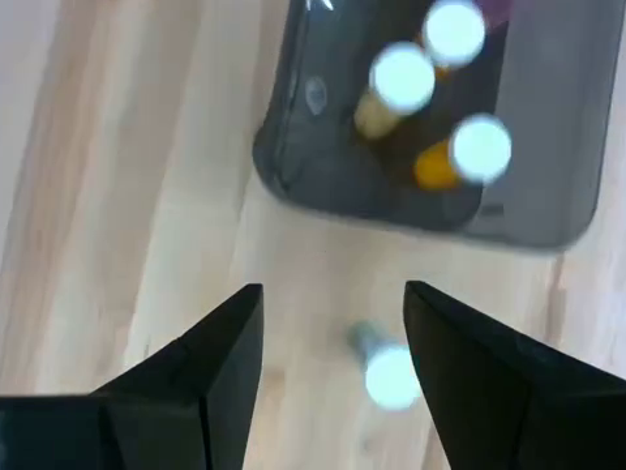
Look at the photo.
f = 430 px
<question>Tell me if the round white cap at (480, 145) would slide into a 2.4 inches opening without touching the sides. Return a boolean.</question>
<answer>True</answer>
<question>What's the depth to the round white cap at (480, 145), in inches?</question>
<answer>About 7.2 inches.</answer>
